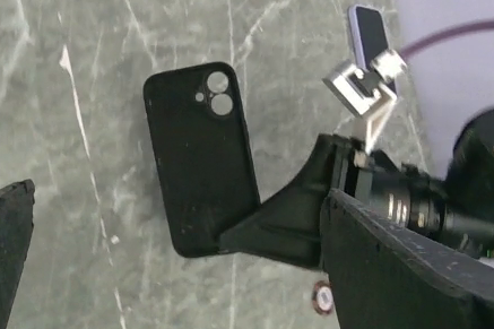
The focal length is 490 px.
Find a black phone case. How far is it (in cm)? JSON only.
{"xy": [199, 138], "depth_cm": 38.8}
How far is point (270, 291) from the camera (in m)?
0.527
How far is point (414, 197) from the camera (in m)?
0.337
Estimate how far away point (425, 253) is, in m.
0.095
